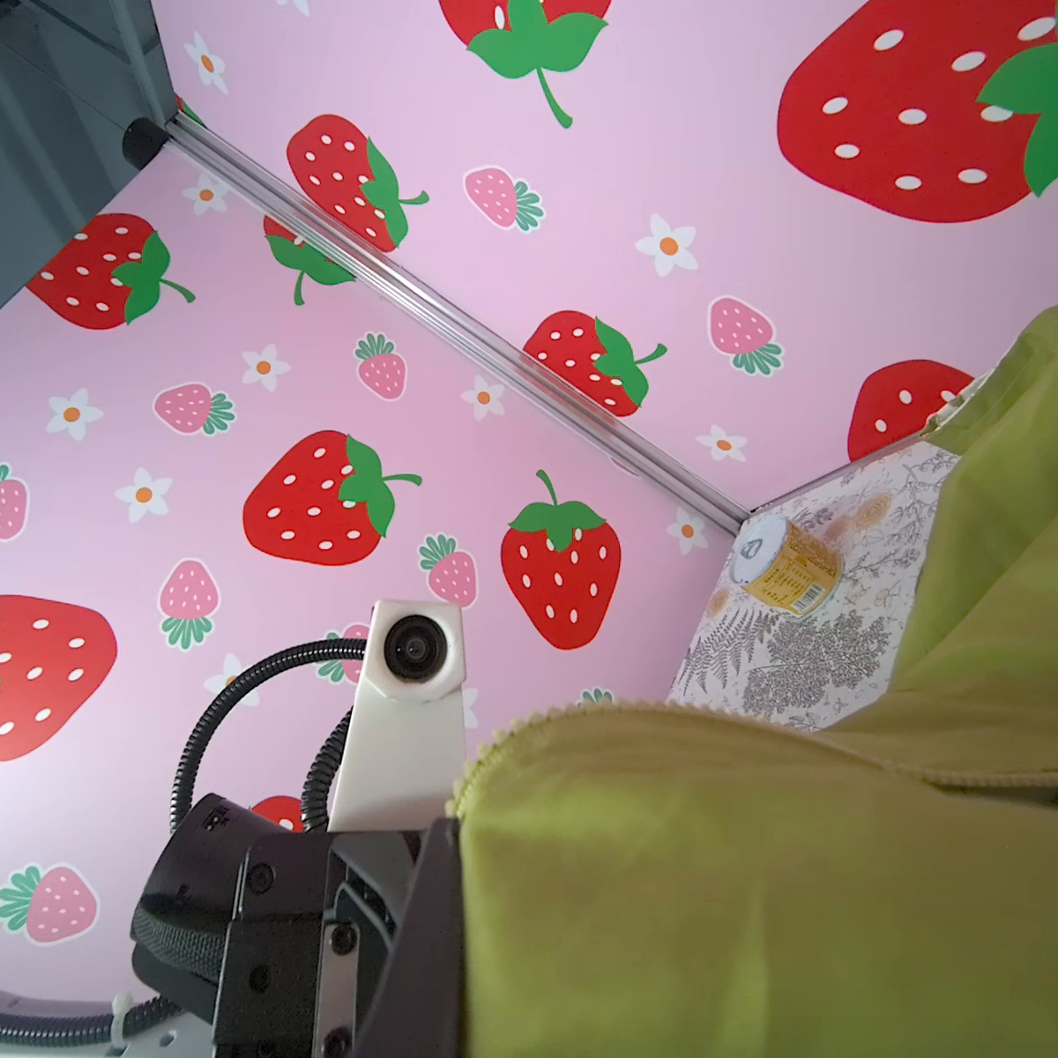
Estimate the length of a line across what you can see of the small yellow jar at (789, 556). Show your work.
True span: about 7.1 cm
Opposite edges: (761, 601), (806, 531)
Span in pixels = sqrt((806 - 761)^2 + (601 - 531)^2) = 83 px
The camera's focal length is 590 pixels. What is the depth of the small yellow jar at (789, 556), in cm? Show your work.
Distance = focal length * true span / span in pixels = 590 * 7.1 / 83 = 50.5 cm
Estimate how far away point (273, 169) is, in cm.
82.4
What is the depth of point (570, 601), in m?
0.78
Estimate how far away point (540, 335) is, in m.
0.78
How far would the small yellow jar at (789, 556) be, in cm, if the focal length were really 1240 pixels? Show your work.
Distance = focal length * true span / span in pixels = 1240 * 7.1 / 83 = 106.1 cm
